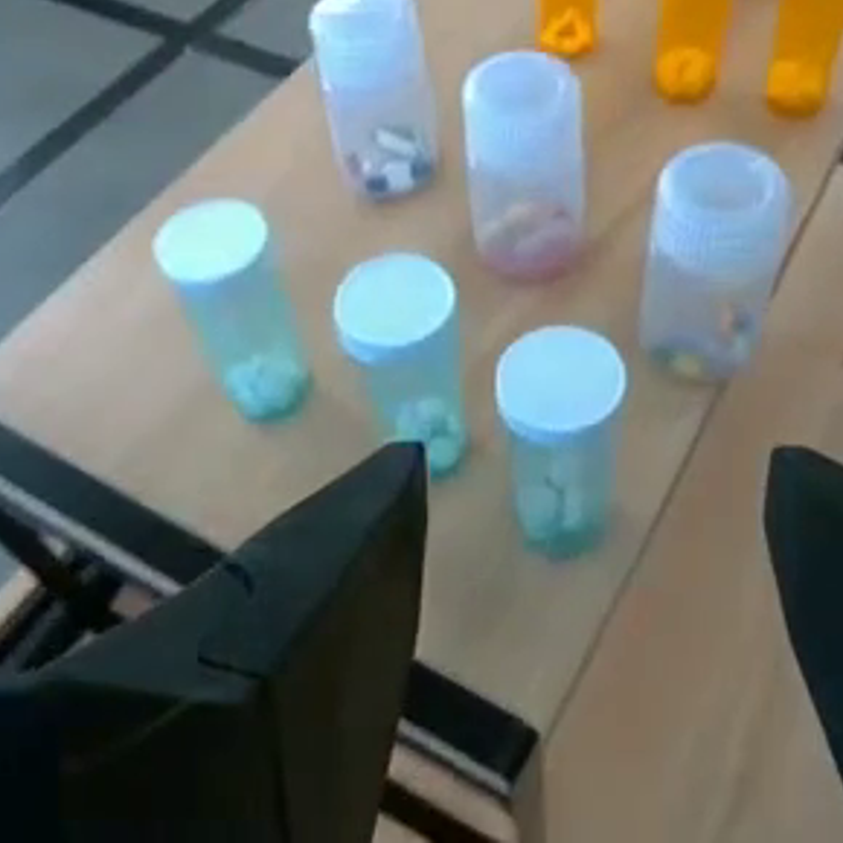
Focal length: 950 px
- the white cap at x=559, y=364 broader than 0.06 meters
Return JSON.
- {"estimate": false}
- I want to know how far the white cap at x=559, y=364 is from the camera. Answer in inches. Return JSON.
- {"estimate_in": 7.6}
